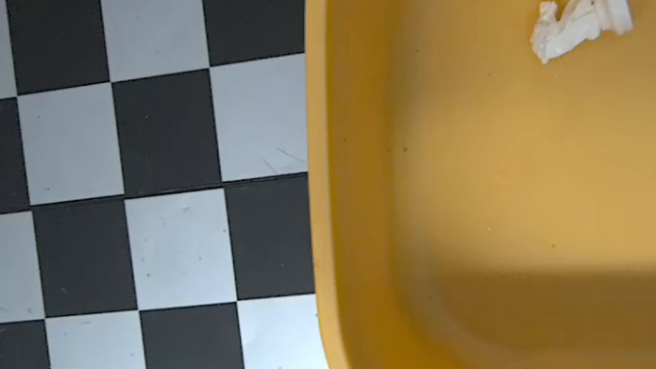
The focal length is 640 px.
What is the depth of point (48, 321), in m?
0.222
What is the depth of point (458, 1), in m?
0.212
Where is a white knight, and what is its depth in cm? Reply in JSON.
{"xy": [578, 16], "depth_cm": 19.8}
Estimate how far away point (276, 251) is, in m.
0.209
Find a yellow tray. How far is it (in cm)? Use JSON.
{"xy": [351, 113], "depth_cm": 17.5}
